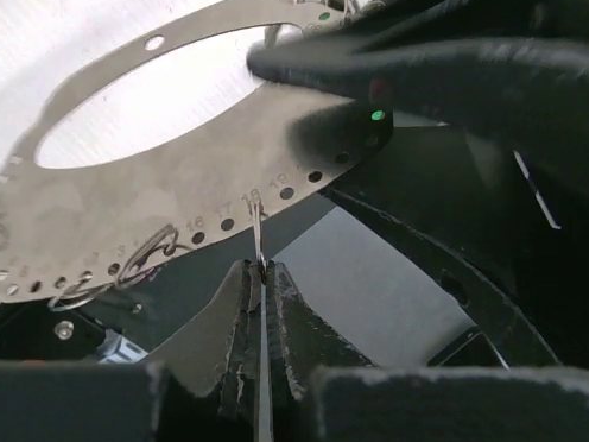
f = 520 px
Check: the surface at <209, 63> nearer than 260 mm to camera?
No
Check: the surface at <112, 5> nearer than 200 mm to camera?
No
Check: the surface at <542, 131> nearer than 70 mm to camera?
No
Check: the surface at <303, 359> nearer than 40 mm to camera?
No
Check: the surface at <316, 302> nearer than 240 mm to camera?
No
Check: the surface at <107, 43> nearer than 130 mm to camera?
No
